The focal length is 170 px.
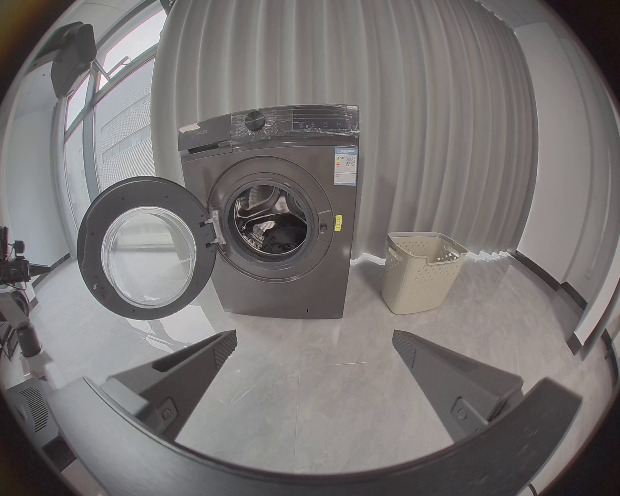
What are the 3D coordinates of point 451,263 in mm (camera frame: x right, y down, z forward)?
(626, 70, 612)

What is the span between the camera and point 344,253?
58.1 centimetres

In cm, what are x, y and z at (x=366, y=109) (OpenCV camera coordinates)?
(31.6, -78.7, 76.5)

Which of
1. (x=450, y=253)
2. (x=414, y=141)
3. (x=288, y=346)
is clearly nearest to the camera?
(x=288, y=346)

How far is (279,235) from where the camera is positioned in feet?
2.255

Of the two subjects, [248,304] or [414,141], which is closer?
[248,304]

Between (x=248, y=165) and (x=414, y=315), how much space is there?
972 mm

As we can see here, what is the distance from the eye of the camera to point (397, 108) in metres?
0.751

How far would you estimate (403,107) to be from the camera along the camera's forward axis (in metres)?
0.722

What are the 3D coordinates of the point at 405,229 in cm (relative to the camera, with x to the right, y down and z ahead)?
(67.4, -13.1, 109.6)

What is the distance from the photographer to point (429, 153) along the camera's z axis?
848 mm

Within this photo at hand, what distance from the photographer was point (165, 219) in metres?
0.390

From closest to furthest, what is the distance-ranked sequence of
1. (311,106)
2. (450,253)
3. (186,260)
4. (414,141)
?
(311,106) < (186,260) < (450,253) < (414,141)

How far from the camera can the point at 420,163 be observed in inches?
35.58

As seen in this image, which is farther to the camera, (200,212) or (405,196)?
(405,196)

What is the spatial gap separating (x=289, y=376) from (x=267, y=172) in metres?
0.695

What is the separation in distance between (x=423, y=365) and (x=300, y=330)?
71.9 cm

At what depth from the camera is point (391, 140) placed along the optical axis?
87.0 centimetres

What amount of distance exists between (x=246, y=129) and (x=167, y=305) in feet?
2.005

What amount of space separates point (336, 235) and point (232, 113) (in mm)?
505

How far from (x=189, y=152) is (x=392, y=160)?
106.4cm

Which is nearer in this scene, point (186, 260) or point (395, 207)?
point (186, 260)

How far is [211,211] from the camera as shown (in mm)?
533
